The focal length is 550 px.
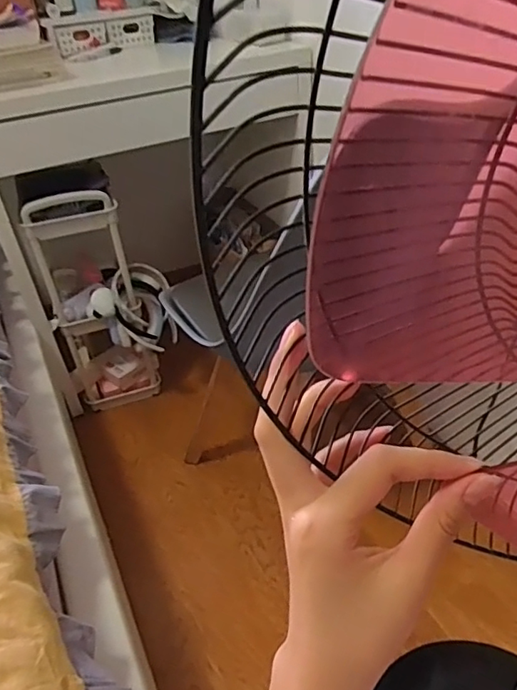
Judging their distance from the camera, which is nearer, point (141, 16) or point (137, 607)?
point (137, 607)

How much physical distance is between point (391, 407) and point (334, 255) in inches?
3.60

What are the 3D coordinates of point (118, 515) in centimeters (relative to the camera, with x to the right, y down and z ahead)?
(-31.0, 37.8, 118.2)

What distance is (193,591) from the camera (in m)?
0.99

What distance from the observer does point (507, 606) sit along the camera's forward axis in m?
0.90

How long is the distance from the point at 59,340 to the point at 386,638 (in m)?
1.20

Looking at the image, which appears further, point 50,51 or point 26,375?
point 50,51

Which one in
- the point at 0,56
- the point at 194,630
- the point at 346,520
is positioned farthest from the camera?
the point at 0,56

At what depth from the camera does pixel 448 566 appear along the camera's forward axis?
0.97 metres

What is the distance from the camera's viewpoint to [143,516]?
1.15 metres

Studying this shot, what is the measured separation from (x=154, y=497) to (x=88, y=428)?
31.3 cm

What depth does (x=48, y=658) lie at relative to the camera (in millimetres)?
466

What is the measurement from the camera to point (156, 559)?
106.2 centimetres

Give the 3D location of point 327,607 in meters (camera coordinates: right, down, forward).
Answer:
(0.028, 0.106, 0.209)

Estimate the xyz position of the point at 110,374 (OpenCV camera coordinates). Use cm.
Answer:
(-37.7, 7.9, 140.5)

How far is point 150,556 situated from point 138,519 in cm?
10.6

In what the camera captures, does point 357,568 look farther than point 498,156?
Yes

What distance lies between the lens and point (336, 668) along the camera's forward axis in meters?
0.21

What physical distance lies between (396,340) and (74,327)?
3.911 feet

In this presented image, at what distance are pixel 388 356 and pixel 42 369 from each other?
3.141 feet

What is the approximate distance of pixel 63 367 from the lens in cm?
129.9

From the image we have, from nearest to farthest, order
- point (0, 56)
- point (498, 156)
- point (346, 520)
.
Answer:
point (498, 156), point (346, 520), point (0, 56)

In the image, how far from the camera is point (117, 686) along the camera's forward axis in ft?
1.62
